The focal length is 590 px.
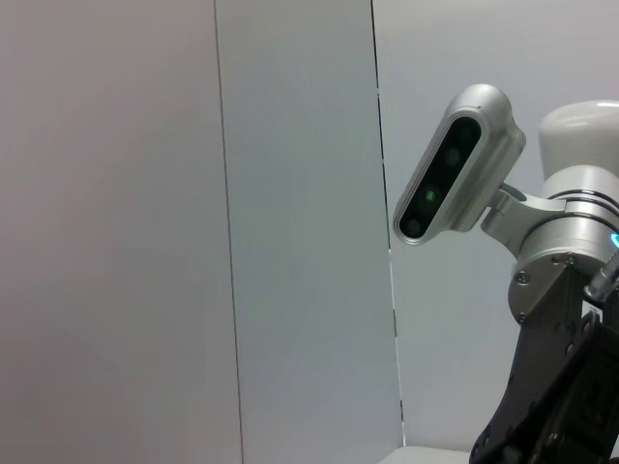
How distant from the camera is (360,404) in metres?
0.828

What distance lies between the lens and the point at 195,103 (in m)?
0.594

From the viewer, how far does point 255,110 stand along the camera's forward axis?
0.676 m

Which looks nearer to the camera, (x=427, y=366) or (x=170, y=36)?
(x=170, y=36)

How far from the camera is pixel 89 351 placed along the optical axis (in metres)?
0.470

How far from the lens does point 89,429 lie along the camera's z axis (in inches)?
18.32

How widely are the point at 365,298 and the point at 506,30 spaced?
0.436m

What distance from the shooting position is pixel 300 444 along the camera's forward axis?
701 mm

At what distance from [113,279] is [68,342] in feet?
0.209

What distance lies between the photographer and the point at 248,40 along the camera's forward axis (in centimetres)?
67.5

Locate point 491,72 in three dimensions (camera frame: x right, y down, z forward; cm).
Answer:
(27.5, -23.6, 86.5)

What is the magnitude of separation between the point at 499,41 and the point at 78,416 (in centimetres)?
73.8

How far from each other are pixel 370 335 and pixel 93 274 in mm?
488

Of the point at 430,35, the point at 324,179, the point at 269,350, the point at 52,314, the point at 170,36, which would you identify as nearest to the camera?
the point at 52,314

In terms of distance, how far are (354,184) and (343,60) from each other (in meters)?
0.181

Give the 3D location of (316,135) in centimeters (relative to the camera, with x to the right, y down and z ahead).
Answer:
(1.8, -13.2, 78.4)

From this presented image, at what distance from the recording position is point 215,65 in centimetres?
62.3

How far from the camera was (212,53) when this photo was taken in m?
0.621

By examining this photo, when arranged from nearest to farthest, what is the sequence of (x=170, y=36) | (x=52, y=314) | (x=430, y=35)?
1. (x=52, y=314)
2. (x=170, y=36)
3. (x=430, y=35)

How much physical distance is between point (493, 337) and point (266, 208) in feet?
1.361

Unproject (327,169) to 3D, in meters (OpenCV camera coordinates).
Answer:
(0.033, -0.089, 0.799)

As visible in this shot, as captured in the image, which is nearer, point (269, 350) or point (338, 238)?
point (269, 350)

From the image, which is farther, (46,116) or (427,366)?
(427,366)
